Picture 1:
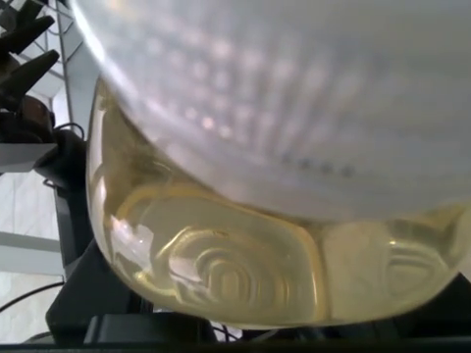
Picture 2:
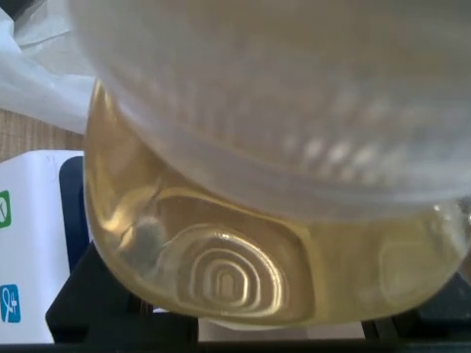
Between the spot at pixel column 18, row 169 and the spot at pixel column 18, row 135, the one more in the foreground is the spot at pixel column 18, row 169.
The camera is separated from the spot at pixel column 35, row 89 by 5.6 in.
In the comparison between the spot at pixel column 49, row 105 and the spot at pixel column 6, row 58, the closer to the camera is the spot at pixel column 6, row 58.
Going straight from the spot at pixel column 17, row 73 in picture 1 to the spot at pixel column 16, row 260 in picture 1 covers 54.1 in.
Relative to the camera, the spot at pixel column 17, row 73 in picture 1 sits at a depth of 12.6 in.
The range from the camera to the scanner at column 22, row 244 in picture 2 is 5.7 in.
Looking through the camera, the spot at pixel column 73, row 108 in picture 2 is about 6.6 in away.
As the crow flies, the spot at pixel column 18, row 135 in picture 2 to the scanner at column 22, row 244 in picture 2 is 3.2 in.
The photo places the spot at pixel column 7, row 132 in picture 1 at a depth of 14.9 in.
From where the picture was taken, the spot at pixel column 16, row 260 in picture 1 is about 53.7 in away.
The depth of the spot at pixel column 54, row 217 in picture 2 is 5.8 in.
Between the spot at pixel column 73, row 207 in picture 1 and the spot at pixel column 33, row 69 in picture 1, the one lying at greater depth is the spot at pixel column 73, row 207 in picture 1.
